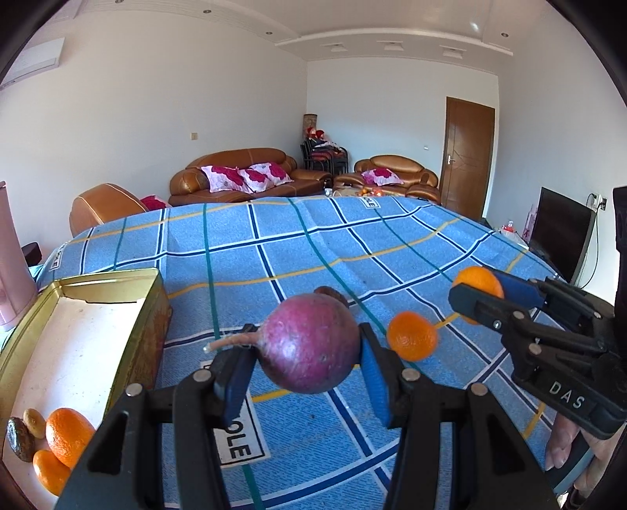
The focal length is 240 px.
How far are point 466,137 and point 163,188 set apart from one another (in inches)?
177.32

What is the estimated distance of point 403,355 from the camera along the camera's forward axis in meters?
0.18

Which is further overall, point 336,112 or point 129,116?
point 336,112

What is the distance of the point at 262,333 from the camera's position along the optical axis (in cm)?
9.9

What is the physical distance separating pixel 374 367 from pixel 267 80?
4.11m

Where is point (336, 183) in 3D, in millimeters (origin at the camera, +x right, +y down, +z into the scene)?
(433, -1219, 3284)

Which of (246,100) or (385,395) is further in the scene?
(246,100)

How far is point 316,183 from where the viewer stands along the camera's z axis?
3110mm

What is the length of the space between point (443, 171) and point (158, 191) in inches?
166.34

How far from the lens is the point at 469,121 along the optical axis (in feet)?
8.98

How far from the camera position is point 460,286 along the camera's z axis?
118 millimetres

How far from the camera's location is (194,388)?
0.220 ft

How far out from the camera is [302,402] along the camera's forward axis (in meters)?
0.16

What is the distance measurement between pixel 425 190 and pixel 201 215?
3.37m

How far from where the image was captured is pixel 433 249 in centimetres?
36.4

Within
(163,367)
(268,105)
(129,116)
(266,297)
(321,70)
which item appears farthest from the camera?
(321,70)

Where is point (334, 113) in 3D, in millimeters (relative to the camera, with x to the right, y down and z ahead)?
(501, -2821, 3719)
